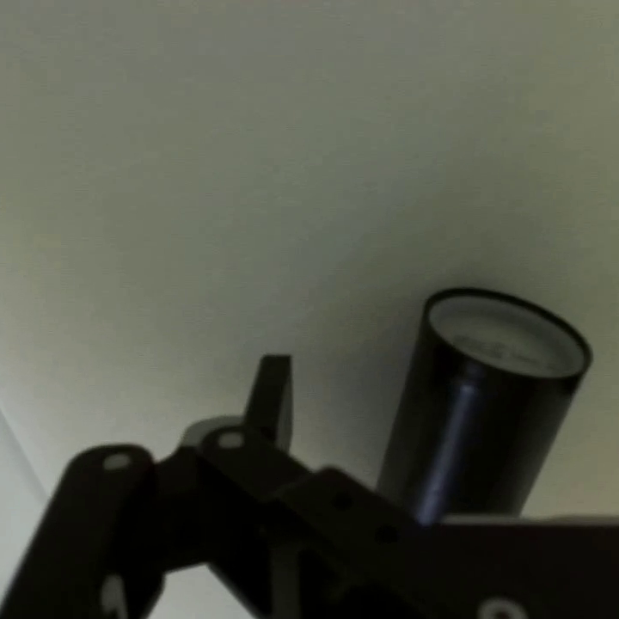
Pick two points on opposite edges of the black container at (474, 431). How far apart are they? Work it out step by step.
Physical size ≈ 3.9 cm
Edge pixels: (402, 391), (557, 433)
Apparent size = √((557 - 402)² + (433 - 391)²) = 161 px
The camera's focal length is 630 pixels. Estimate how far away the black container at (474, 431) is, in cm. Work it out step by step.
Distance = focal length · physical size / apparent size = 630 · 3.9 / 161 = 15.3 cm
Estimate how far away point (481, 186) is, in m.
0.156
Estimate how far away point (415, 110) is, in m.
0.141
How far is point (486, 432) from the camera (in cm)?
14.8
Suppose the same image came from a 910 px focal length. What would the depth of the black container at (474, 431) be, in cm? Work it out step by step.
Distance = focal length · physical size / apparent size = 910 · 3.9 / 161 = 22.0 cm
